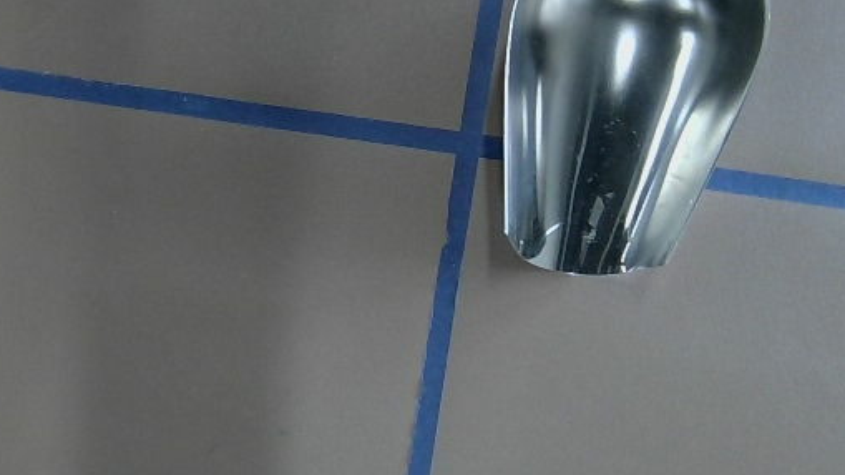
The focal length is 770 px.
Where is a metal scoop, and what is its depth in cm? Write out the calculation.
Pixel: (639, 10)
Opposite edges: (511, 23), (740, 102)
Span in the image = √((740 - 511)² + (102 - 23)²) = 242 px
Real span ≈ 9.4 cm
Depth = focal length × real span / span in the image = 770 × 9.4 / 242 = 29.9 cm
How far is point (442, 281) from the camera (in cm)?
33.7
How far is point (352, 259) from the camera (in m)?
0.338
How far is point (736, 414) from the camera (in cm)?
33.7
